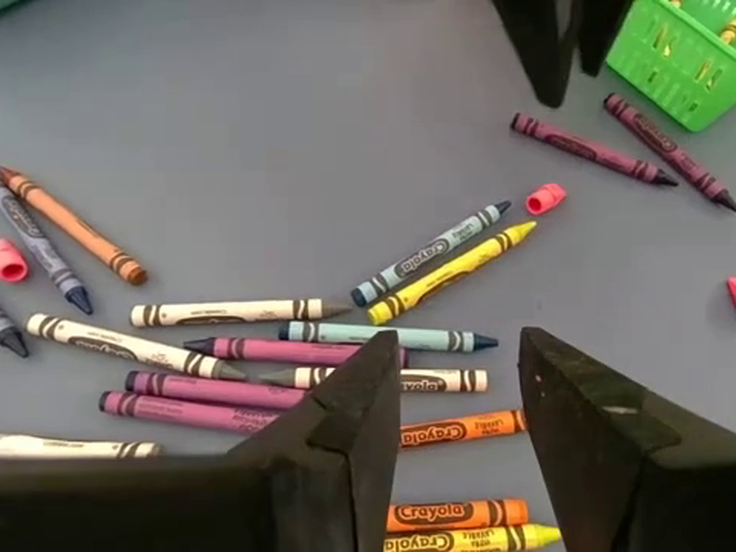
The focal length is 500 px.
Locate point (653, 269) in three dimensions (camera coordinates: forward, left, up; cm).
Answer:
(22.9, -13.8, 0.3)

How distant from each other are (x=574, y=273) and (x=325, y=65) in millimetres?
176

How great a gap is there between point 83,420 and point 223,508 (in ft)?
0.636

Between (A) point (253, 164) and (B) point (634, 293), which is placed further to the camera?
(A) point (253, 164)

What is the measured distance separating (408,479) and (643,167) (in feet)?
0.630

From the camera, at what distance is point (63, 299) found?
220 mm

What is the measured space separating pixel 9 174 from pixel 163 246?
0.080 meters

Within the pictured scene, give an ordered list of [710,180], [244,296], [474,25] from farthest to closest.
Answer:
[474,25] → [710,180] → [244,296]

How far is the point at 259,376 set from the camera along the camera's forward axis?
20.5 cm

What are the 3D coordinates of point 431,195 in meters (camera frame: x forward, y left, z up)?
(0.245, -0.032, 0.040)

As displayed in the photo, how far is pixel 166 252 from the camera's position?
0.230 m

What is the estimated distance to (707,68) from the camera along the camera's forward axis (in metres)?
0.228

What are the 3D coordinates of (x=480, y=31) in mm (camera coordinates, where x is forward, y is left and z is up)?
(295, -68, 148)

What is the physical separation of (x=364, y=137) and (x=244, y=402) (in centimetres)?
14.4

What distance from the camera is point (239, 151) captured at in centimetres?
25.5

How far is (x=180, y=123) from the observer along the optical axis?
0.262 meters

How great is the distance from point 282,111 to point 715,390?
24.6 centimetres

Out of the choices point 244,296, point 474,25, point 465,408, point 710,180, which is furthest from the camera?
point 474,25

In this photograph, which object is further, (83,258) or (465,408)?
(83,258)

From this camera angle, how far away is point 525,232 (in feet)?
0.756

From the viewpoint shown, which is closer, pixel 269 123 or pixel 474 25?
pixel 269 123

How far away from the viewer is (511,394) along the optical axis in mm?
203

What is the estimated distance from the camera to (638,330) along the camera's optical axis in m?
0.215
